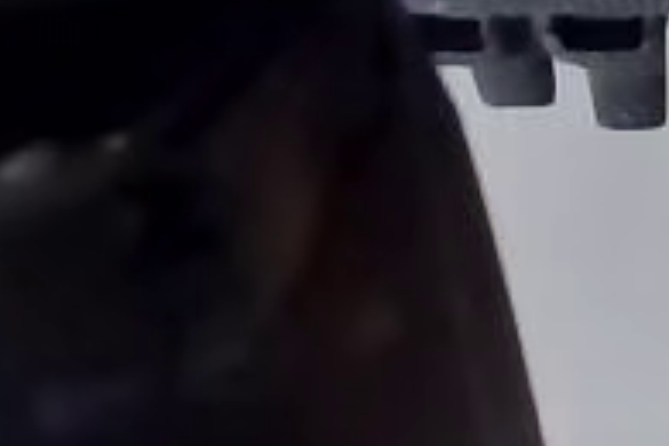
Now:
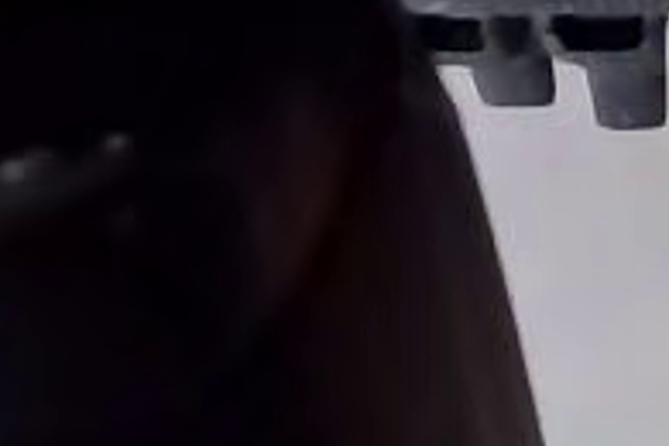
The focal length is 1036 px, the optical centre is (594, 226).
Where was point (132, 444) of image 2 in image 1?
on the gripper
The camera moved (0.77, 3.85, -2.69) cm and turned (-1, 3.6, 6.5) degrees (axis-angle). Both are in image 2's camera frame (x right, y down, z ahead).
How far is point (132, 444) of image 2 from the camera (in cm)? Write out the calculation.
In image 1: it moves with the camera, so can't triangulate
Depth by eye ≈ 4.9 cm
